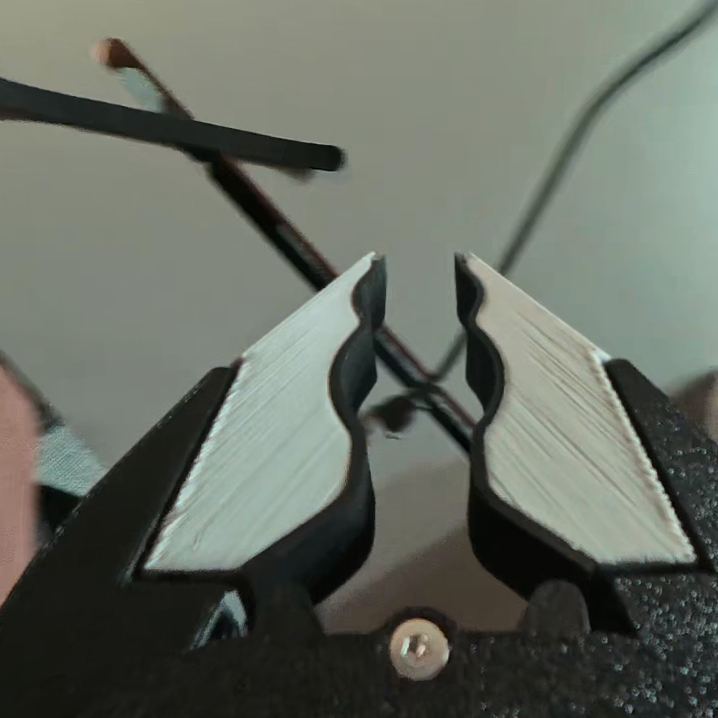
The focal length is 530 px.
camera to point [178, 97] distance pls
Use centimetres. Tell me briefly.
Point [178, 97] is at a depth of 34.6 cm.

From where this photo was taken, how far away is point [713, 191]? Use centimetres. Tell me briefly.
Point [713, 191] lies at roughly 37.7 cm from the camera.

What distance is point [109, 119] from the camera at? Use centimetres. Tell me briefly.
In camera coordinates, point [109, 119] has a depth of 33.9 cm.

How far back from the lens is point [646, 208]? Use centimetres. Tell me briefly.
The range from the camera to point [646, 208] is 37.1 cm.

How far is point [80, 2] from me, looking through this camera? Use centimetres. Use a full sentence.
The distance from the camera to point [80, 2] comes out to 34.4 cm.

